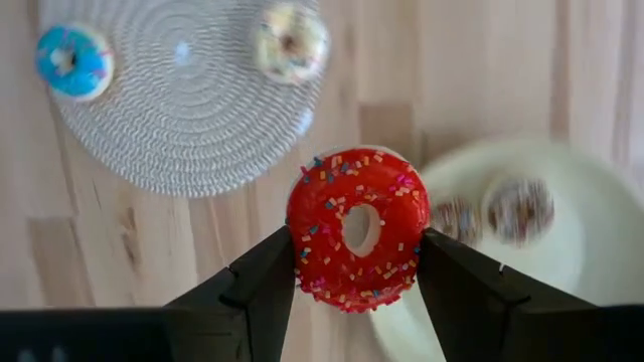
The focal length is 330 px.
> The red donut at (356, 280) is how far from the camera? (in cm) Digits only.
9.2
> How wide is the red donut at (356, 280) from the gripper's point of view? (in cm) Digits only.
3.9
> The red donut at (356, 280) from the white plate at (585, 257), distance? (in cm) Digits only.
22.4
